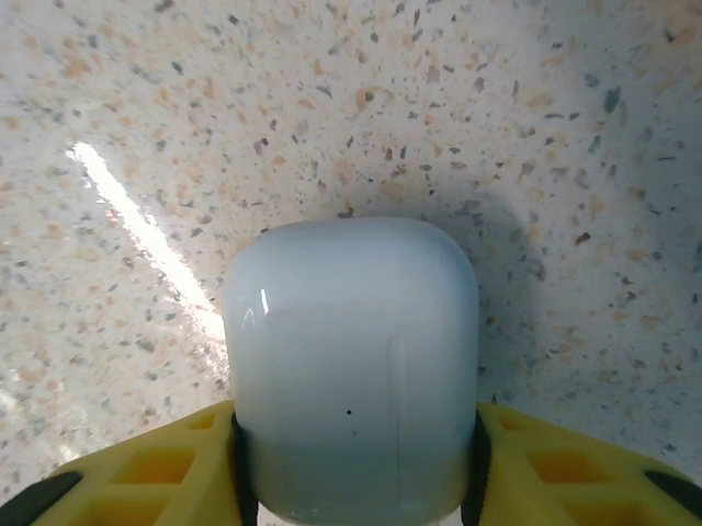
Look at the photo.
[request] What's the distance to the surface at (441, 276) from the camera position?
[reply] 0.068 m
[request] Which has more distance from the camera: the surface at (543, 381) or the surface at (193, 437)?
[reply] The surface at (543, 381)
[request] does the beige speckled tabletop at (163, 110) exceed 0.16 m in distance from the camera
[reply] No
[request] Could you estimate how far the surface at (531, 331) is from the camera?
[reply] 0.099 m
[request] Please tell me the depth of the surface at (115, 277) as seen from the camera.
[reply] 0.102 m
